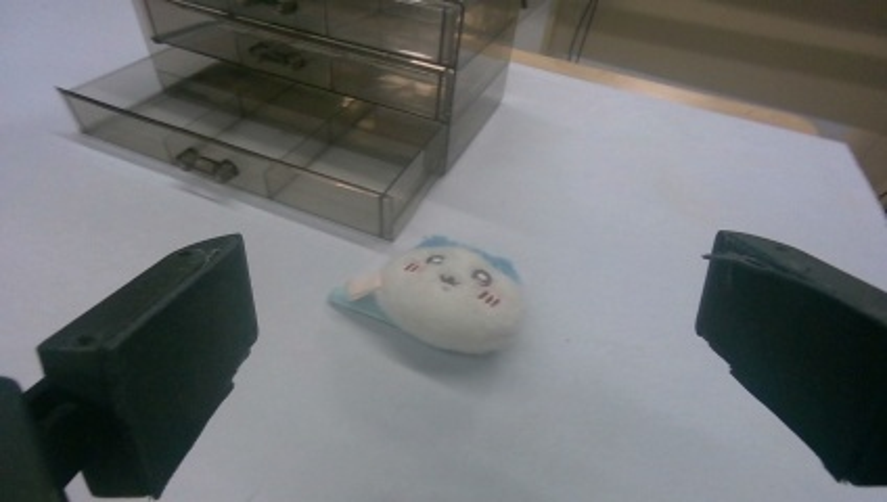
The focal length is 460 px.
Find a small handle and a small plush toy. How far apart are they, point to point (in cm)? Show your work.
Small handle: pixel (220, 170), depth ≈ 25.2 cm
Small plush toy: pixel (442, 293), depth ≈ 17.9 cm
Offset in the image plane ≈ 13.8 cm
Depth offset = 25.2 - 17.9 = 7.3 cm
Distance = √(offset in the image plane² + depth offset²) = √(13.8² + 7.3²) = 15.6 cm
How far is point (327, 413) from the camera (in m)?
0.173
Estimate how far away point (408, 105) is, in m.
0.270
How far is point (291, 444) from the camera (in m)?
0.163
